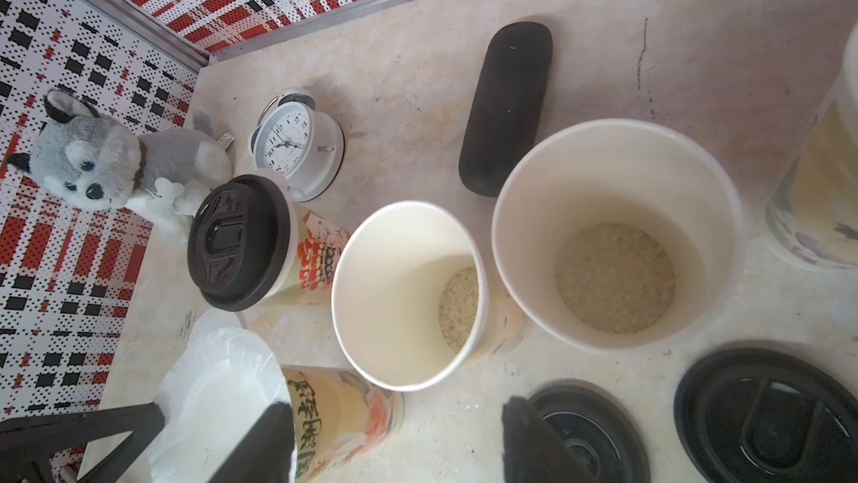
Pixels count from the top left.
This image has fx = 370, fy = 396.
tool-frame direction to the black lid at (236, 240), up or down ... down
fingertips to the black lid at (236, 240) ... 20 centimeters
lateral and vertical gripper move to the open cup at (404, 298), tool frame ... right 1 centimeter and down 7 centimeters
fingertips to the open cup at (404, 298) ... 17 centimeters
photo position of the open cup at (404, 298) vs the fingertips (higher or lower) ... higher
